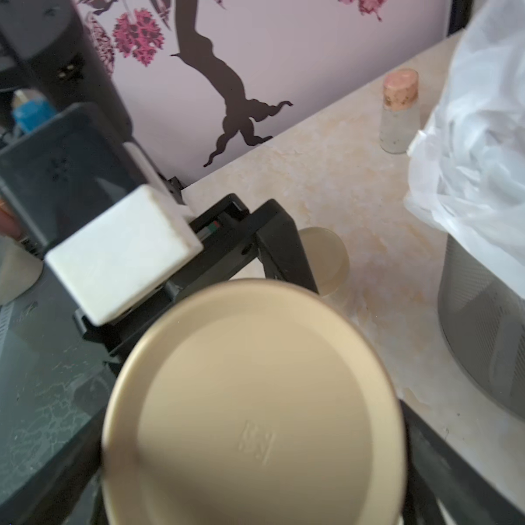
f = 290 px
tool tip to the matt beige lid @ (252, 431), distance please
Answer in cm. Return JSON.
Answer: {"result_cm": 1.7}
